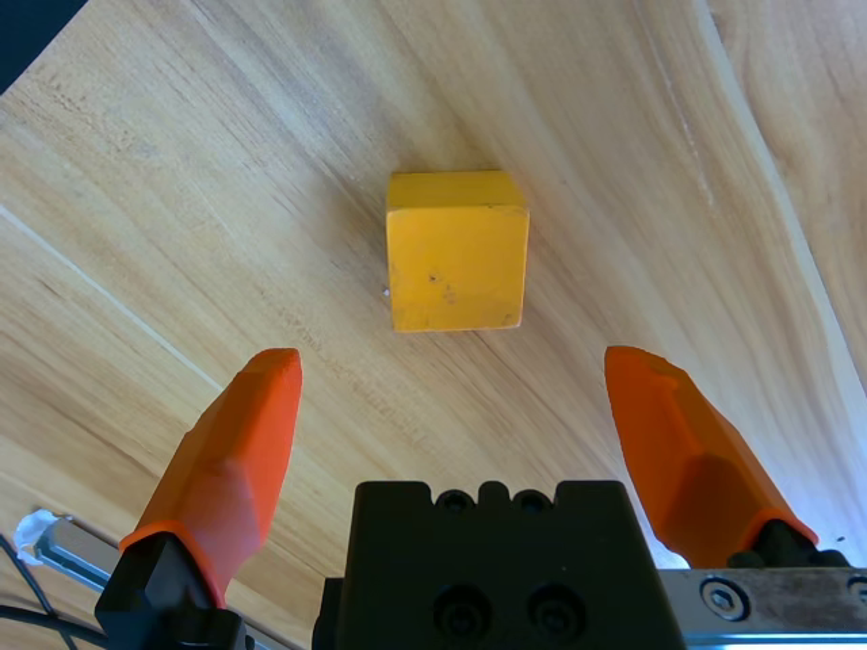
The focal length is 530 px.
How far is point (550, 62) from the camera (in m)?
0.163
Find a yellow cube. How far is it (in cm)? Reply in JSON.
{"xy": [457, 251], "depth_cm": 15.4}
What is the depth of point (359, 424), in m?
0.233
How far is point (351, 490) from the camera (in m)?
0.254
